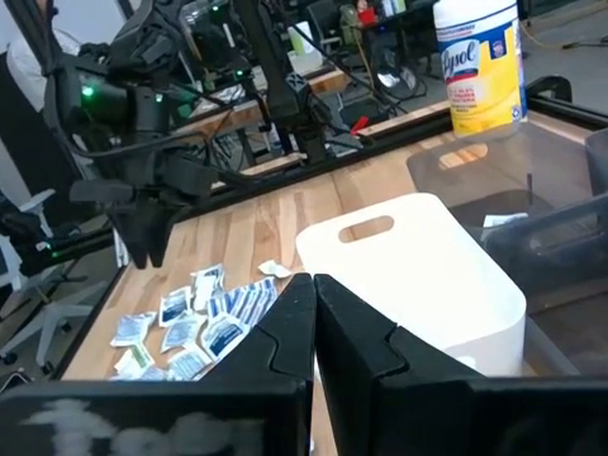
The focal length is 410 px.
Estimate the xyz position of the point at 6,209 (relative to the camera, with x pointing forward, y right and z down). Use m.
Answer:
(0.793, -0.599, -0.037)

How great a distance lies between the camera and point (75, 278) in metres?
2.917

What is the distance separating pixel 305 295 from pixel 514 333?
198 mm

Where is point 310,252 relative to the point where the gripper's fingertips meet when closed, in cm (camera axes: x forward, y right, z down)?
(29.7, 0.1, 0.6)

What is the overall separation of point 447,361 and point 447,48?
25.48 inches

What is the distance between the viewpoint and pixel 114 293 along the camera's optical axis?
612 mm

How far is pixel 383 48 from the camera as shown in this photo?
4550mm

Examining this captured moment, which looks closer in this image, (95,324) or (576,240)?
(576,240)

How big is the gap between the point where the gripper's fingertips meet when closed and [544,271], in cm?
28.4

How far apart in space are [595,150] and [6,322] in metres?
3.389

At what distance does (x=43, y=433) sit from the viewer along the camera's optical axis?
32 mm

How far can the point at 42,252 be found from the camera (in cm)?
82.1

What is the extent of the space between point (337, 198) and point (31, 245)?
2.102 ft

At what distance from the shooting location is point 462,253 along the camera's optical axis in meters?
0.316

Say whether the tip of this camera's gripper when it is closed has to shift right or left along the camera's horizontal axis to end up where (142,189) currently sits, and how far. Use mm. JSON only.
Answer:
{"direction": "left", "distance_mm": 181}

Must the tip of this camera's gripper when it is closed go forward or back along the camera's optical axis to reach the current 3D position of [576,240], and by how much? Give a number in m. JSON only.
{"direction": "forward", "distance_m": 0.210}

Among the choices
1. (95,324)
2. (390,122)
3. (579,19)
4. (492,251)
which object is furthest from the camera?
(579,19)

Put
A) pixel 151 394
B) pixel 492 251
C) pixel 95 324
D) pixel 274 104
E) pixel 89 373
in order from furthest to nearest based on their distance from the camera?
pixel 274 104
pixel 95 324
pixel 89 373
pixel 492 251
pixel 151 394

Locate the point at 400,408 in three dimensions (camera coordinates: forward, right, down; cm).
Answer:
(5.5, 1.3, 2.4)

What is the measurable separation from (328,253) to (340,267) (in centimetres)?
2.0

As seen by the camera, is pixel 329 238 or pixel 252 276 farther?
pixel 252 276

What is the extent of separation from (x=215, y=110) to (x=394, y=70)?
3022 millimetres

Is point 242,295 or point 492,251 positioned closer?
point 492,251

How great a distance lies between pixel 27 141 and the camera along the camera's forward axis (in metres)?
3.343

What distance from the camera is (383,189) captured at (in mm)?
625

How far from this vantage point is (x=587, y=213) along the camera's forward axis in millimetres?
310

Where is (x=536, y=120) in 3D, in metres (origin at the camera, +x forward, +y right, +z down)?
(0.657, 0.362, -0.167)
